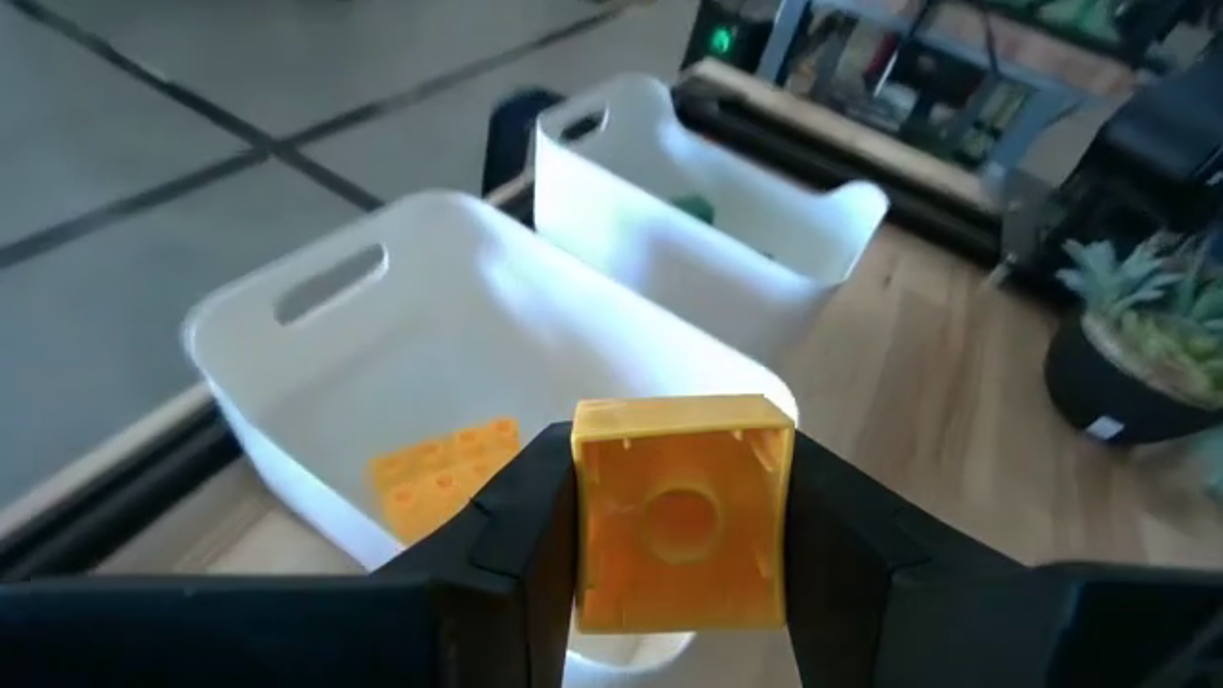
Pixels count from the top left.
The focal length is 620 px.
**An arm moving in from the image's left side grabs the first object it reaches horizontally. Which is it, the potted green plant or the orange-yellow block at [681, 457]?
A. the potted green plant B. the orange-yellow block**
B. the orange-yellow block

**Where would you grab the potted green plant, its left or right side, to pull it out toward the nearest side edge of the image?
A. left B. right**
B. right

